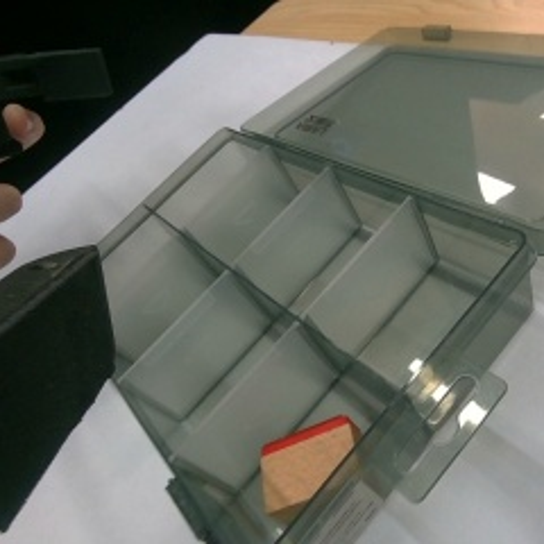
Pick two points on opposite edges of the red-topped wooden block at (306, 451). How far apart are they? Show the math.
True size ≈ 3.8 cm
Endpoints: (263, 502), (337, 416)
Size in pixels = √((337 − 263)² + (502 − 416)²) = 113 px
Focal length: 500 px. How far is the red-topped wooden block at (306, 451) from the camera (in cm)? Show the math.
Distance = focal length × true size ÷ size in pixels = 500 × 3.8 ÷ 113 = 16.8 cm
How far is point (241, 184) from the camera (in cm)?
25.1
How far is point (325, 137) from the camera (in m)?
0.293
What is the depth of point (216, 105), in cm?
40.5
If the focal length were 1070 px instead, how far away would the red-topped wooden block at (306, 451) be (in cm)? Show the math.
Distance = focal length × true size ÷ size in pixels = 1070 × 3.8 ÷ 113 = 36.0 cm
